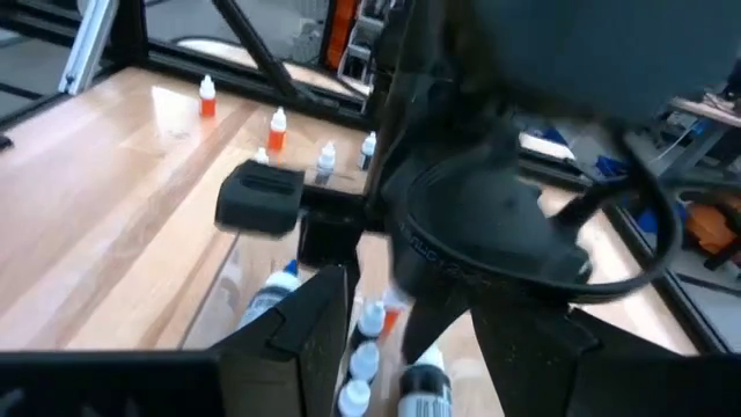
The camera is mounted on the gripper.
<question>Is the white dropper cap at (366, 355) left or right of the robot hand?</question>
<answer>left</answer>
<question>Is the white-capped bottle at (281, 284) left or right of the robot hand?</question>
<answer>left</answer>
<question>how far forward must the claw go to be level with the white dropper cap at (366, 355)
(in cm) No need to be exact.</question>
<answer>around 9 centimeters</answer>
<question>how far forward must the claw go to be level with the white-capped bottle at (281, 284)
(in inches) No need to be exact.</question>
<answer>around 5 inches</answer>
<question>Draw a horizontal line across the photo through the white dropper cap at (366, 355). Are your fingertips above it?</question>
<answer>yes</answer>
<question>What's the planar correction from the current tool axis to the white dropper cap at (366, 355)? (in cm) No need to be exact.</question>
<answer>left by 1 centimeter, down by 11 centimeters</answer>
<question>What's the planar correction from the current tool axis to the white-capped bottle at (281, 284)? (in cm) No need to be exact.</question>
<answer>left by 7 centimeters, down by 9 centimeters</answer>
